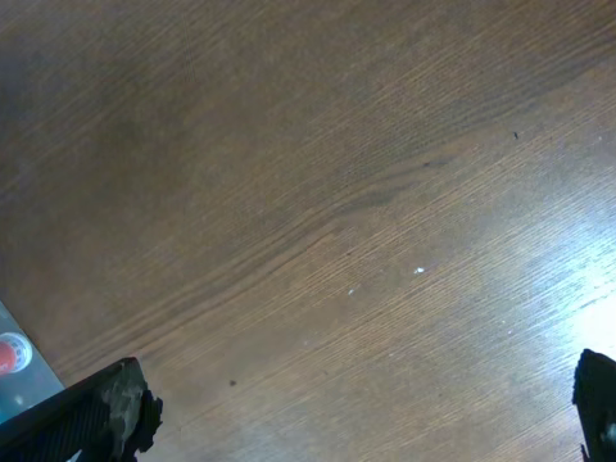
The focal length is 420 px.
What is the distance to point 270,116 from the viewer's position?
321mm

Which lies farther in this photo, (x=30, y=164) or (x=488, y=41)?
(x=30, y=164)

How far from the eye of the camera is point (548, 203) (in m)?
0.30

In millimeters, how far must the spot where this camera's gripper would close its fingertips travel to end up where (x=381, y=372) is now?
258

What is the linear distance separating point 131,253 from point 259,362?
5.44 inches

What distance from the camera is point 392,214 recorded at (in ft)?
1.04

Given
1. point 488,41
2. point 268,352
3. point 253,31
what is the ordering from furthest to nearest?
1. point 268,352
2. point 253,31
3. point 488,41

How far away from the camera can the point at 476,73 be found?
0.29m

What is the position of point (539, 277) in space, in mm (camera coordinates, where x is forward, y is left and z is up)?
(305, -178, -36)

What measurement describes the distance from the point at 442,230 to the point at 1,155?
360mm

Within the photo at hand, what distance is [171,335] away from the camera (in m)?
0.36

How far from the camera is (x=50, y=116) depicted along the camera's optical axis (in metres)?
0.35

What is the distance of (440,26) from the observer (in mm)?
293

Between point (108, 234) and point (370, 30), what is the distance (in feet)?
0.86

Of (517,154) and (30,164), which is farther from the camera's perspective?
(30,164)

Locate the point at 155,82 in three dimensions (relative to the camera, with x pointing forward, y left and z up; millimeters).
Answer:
(332, 117, 115)

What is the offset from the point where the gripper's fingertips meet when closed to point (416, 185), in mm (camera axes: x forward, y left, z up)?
(216, -75, 69)

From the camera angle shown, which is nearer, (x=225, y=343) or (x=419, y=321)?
(x=419, y=321)

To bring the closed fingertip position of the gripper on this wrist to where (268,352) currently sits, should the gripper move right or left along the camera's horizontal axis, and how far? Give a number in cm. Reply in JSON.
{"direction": "left", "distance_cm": 3.9}

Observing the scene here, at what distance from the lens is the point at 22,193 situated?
0.36m

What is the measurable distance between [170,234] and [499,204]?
26.0cm

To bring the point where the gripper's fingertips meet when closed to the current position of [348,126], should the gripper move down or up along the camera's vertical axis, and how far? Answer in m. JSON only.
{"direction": "up", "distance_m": 0.113}

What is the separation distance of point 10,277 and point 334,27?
33.7cm

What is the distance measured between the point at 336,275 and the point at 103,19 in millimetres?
267

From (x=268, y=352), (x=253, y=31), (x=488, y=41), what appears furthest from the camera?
(x=268, y=352)

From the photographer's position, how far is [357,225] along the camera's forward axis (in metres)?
0.32

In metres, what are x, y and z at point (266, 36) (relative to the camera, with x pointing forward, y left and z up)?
(0.314, 0.031, 0.146)
